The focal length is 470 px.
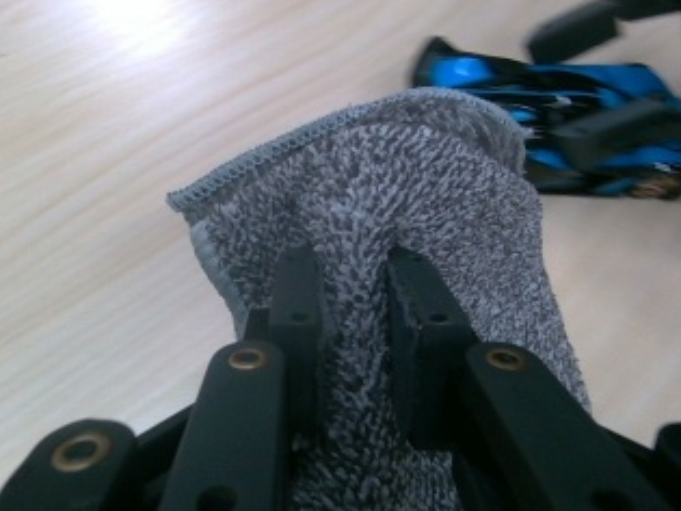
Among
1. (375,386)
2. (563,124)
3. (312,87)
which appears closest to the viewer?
(375,386)

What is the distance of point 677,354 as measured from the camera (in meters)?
0.215

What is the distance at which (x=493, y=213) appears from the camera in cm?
11.5

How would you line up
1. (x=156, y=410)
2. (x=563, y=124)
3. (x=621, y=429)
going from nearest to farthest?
(x=156, y=410), (x=621, y=429), (x=563, y=124)

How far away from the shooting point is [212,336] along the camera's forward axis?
19.0 cm

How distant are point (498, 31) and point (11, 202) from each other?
278 millimetres

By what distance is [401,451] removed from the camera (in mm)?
84

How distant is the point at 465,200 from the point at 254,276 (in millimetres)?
52

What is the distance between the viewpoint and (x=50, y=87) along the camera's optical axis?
0.229 metres

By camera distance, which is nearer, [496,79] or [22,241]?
[22,241]

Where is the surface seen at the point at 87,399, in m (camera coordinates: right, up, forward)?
(-0.098, -0.056, 0.173)

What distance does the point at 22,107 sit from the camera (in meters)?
0.222

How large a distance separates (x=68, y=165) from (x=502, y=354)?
21.5cm

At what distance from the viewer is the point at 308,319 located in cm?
7.7

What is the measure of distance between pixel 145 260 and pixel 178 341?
39 millimetres

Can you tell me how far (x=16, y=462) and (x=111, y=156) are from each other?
135 millimetres

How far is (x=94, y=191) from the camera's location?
8.21 inches

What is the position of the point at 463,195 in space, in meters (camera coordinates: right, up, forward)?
(0.028, 0.014, 0.111)

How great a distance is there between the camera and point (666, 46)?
295mm

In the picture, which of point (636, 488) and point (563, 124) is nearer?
point (636, 488)

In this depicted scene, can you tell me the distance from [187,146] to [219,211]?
13.4cm

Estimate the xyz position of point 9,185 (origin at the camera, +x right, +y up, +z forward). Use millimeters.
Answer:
(-153, 32, 204)

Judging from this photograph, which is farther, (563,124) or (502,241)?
(563,124)
